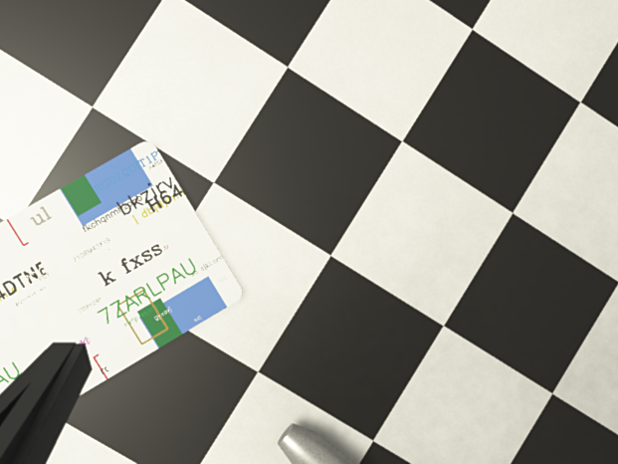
1. Side of the card located at (x=82, y=279) with respect to the end effector: left or right?
From what I can see, left.
2. From the jaws, how far left or right is point (x=464, y=272)?
Close to 0.027m right.
3. So is point (x=436, y=237) left of the fingers, or right of them?
Right, I think.
4. Quick one: lateral offset from the jaws to point (x=420, y=428)?
0.014m right, more or less.
5. wrist cam: point (x=420, y=428) above or below the jaws' center line, how far
Move 0.088m down.
